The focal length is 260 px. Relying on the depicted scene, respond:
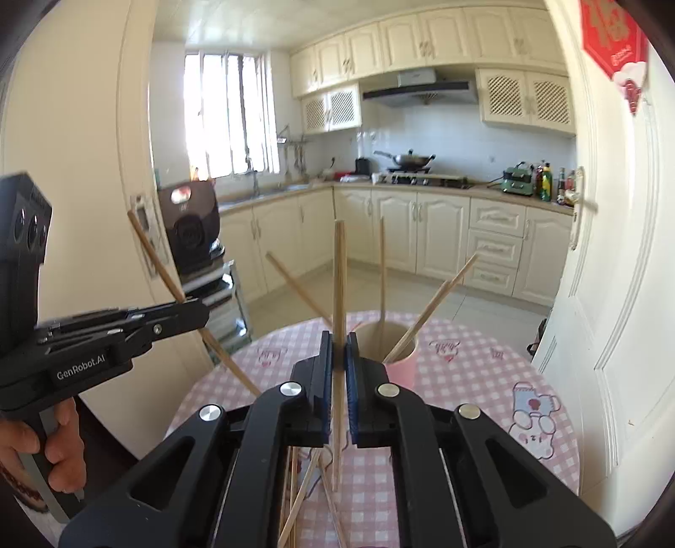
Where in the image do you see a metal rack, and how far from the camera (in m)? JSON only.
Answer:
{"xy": [240, 303], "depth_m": 1.016}

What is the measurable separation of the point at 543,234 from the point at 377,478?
1713mm

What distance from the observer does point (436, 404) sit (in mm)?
296

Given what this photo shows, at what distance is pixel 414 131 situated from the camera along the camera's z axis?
2044mm

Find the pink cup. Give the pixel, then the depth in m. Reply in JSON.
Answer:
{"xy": [398, 362], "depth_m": 0.243}

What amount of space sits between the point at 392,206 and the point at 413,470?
6.636ft

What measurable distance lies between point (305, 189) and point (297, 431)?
2.075m

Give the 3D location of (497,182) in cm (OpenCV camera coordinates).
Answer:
(129.6, -74.7, 172.6)

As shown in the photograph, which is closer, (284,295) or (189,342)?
(189,342)

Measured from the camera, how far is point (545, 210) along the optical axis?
3.947ft

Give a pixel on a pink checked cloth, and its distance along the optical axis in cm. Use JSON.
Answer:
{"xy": [464, 379], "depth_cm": 32.7}

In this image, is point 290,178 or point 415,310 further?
point 290,178

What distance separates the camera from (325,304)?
1.863 metres

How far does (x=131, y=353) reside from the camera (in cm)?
8.7

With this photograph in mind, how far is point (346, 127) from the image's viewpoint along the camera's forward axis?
2.180 metres

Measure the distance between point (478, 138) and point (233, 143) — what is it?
7.061 ft

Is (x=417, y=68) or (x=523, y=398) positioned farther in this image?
(x=417, y=68)

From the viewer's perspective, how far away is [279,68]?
202.8cm

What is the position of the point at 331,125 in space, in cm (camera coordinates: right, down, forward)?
(-5.2, -146.5, 227.3)

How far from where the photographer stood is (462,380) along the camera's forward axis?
1.069 feet
